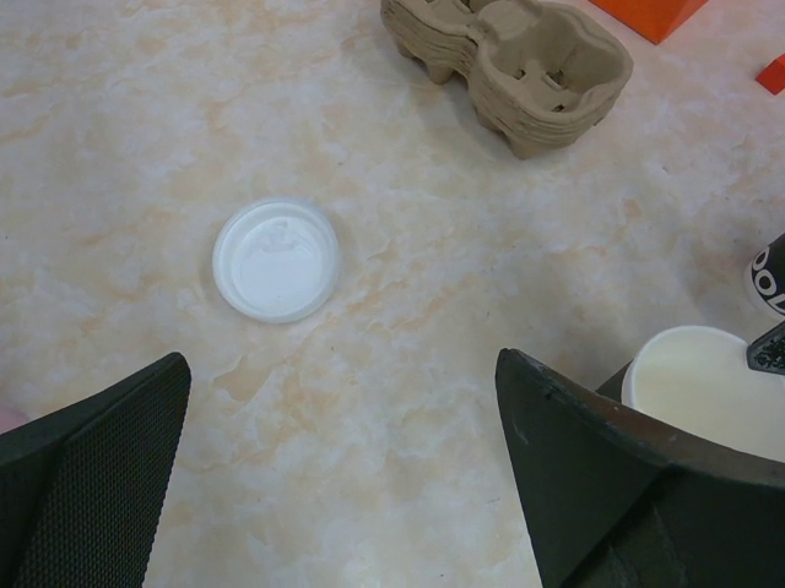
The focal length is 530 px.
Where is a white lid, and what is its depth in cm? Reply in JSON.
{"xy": [277, 251], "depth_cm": 40.0}
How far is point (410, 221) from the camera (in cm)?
43.8
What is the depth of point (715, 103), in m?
0.496
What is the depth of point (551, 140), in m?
0.405
